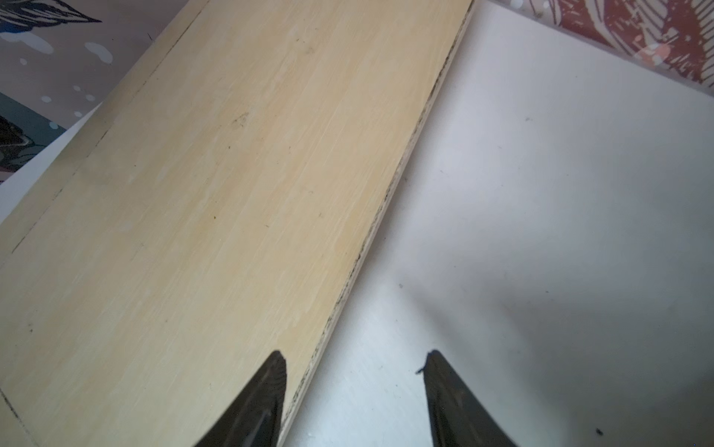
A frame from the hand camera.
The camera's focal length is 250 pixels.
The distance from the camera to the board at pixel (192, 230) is 7.7 in.
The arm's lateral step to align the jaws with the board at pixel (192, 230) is 5.1 in left.
